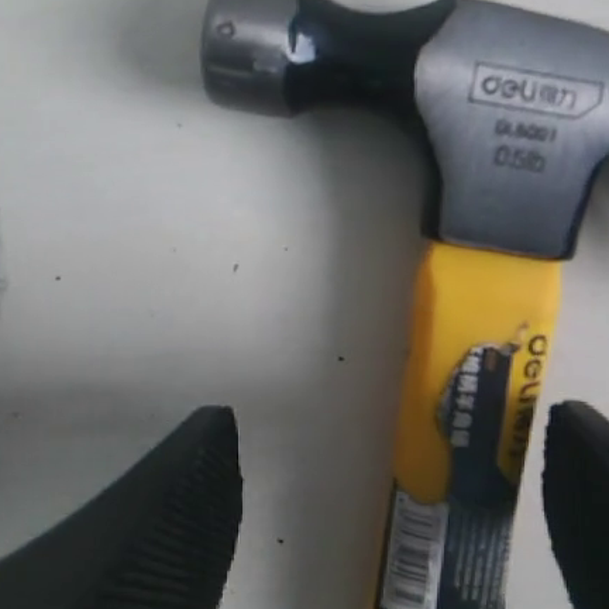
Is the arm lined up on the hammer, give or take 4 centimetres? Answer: No
